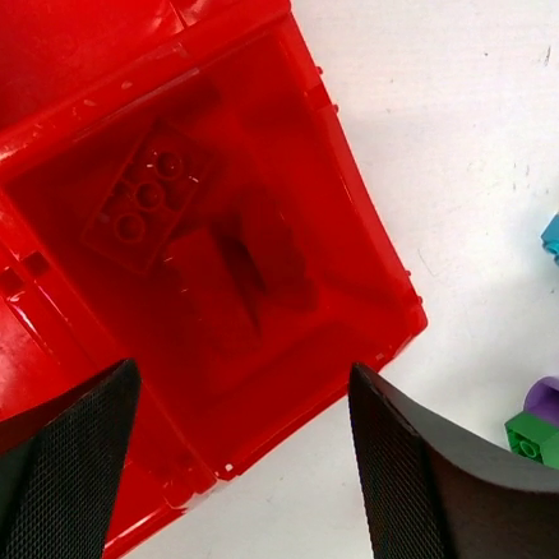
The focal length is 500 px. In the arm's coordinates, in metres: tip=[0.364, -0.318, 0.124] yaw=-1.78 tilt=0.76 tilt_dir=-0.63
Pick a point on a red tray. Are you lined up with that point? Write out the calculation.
Red tray: pixel (100, 181)
Spot straight below the gripper: (177, 306)
Offset right in the picture ≈ -0.033 m
Offset up in the picture ≈ 0.057 m
Picture right, in the arm's axes = (cos(yaw), sin(yaw)) = (cos(-1.78), sin(-1.78)) = (-0.208, -0.978)
Picture up, in the arm's axes = (-sin(yaw), cos(yaw)) = (0.978, -0.208)
Move = offset right × picture right + offset up × picture up = -0.033 × (-0.208, -0.978) + 0.057 × (0.978, -0.208) = (0.063, 0.020) m
Goal = tip + move = (0.364, -0.318) + (0.063, 0.020) = (0.427, -0.298) m
Length of the move = √(0.063² + 0.020²) = 0.066 m
Lined up (within 0.02 m)? 0.066 ≥ 0.02, so no
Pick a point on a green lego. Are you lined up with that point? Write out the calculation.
Green lego: pixel (536, 439)
Spot straight below the gripper: (177, 306)
Offset right in the picture ≈ 0.241 m
Offset up in the picture ≈ -0.106 m
Picture right, in the arm's axes = (cos(yaw), sin(yaw)) = (cos(-1.78), sin(-1.78)) = (-0.208, -0.978)
Picture up, in the arm's axes = (-sin(yaw), cos(yaw)) = (0.978, -0.208)
Move = offset right × picture right + offset up × picture up = 0.241 × (-0.208, -0.978) + (-0.106) × (0.978, -0.208) = (-0.154, -0.214) m
Goal = tip + move = (0.364, -0.318) + (-0.154, -0.214) = (0.210, -0.532) m
Length of the move = √((-0.154)² + (-0.214)²) = 0.264 m
Lined up (within 0.02 m)? 0.264 ≥ 0.02, so no
